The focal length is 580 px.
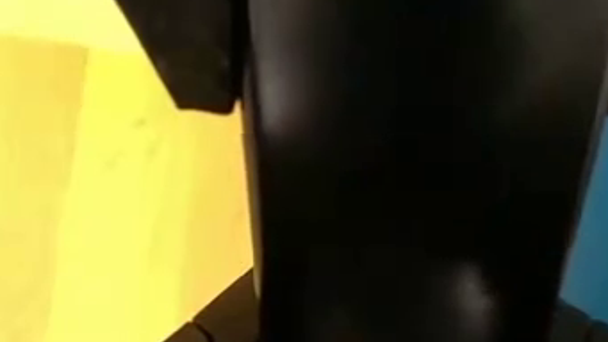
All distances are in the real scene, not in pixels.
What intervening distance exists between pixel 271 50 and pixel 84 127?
0.188 meters

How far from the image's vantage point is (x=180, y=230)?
22.7 cm

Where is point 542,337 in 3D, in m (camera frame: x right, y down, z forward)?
(0.028, 0.019, 0.066)

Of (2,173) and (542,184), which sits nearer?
(542,184)

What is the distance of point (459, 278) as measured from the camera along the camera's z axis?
2.49 inches

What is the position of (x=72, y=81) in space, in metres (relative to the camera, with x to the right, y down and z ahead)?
(-0.091, -0.035, 0.226)

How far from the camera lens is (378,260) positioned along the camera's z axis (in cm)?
6.3

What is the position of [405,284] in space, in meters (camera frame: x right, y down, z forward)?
(0.011, 0.013, 0.064)

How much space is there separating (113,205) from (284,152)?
17.9 centimetres

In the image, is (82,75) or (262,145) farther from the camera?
(82,75)

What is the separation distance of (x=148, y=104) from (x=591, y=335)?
0.640 feet

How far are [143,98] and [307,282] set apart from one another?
0.600 ft

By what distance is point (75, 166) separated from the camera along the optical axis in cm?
22.1

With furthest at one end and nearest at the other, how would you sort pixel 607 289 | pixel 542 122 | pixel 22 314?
pixel 607 289
pixel 22 314
pixel 542 122

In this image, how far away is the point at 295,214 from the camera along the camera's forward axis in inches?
2.43

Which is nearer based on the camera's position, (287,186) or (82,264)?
(287,186)

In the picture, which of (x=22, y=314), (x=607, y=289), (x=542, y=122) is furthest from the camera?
(x=607, y=289)

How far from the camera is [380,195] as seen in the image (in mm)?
60

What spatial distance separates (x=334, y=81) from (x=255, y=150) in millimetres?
11

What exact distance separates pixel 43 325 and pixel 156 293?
0.041 metres

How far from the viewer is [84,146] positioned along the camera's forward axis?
8.78 inches

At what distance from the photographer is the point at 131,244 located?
0.222 meters

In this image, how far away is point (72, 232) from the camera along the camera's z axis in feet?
0.714
